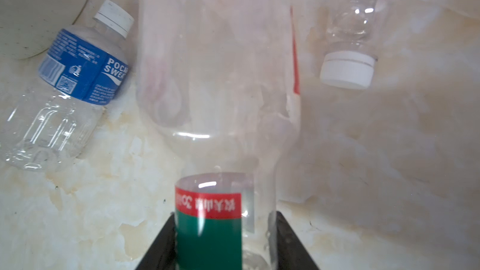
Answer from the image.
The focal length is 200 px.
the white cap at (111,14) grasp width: 21 millimetres
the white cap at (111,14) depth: 193 millimetres
